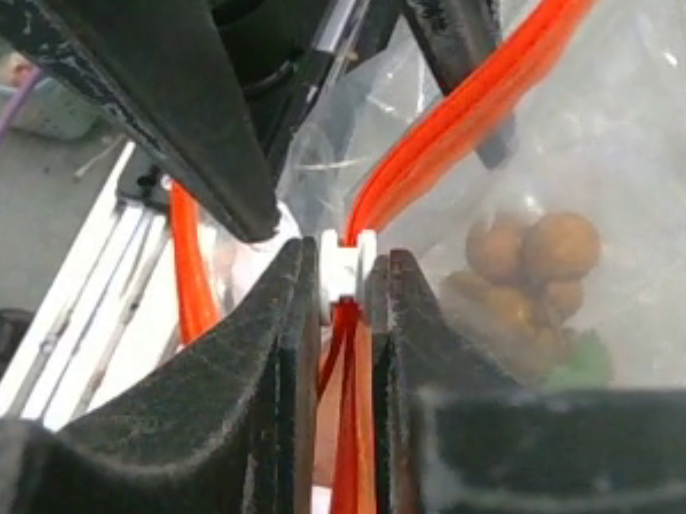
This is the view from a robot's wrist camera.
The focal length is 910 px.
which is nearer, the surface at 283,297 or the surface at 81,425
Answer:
surface at 81,425
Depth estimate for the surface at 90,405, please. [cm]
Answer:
43.7
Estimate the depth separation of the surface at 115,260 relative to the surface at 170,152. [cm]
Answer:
29.8
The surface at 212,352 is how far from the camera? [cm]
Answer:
9.9
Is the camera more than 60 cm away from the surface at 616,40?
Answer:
No
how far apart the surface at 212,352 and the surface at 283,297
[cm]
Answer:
2.1
